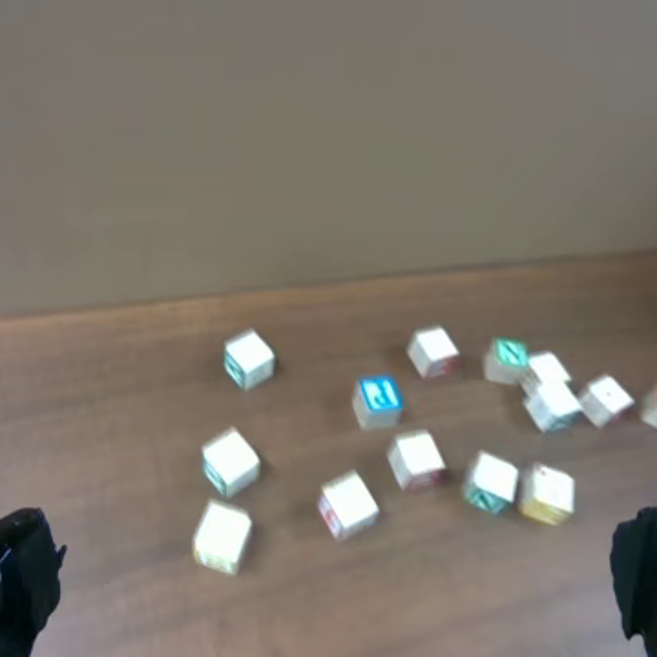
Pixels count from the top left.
> After turning the image 90 degrees counterclockwise, is the pale wooden cube at (223, 530) below or above the bee cube at (491, 477)?
(A) above
(B) below
B
> To keep the bee cube at (491, 477) from colliding with the pale wooden cube at (223, 530), which sideways direction in the image should it not be moved, right or left?
(A) left
(B) right
A
